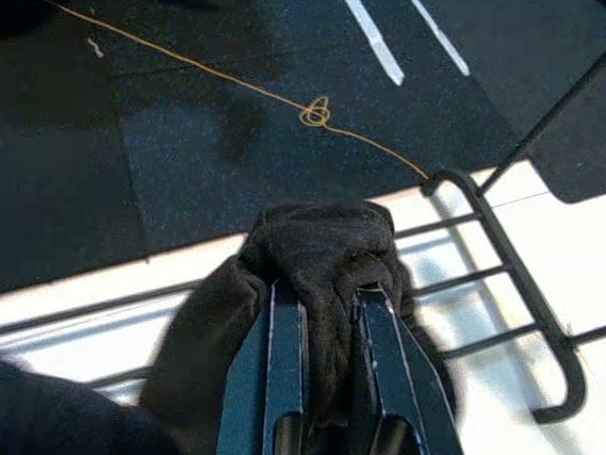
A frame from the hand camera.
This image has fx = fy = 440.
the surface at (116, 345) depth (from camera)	28.1 inches
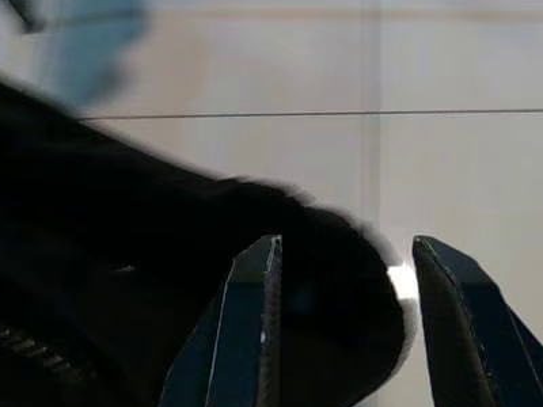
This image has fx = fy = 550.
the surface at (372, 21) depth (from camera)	33.5 inches
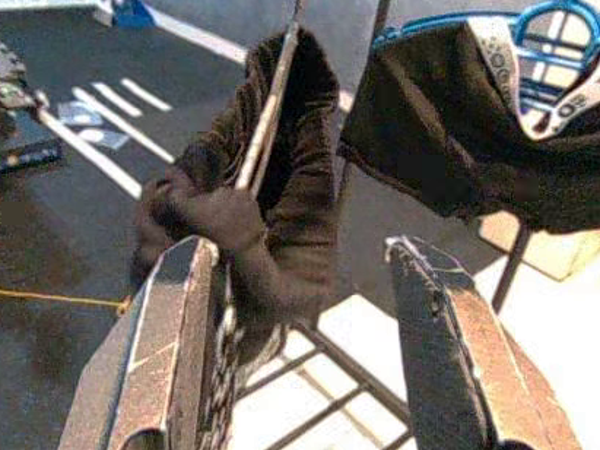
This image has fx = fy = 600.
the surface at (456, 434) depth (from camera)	3.1 inches
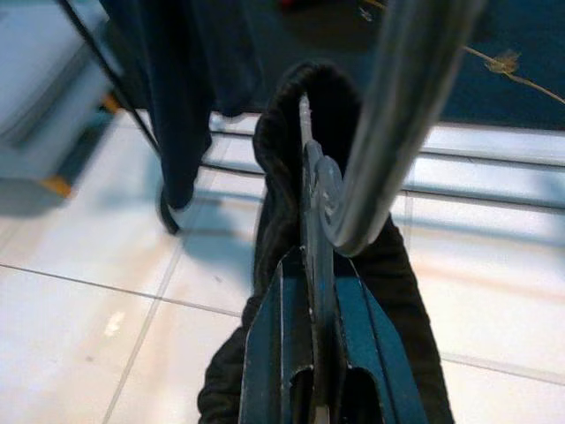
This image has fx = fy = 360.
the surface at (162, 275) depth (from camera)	35.2 inches
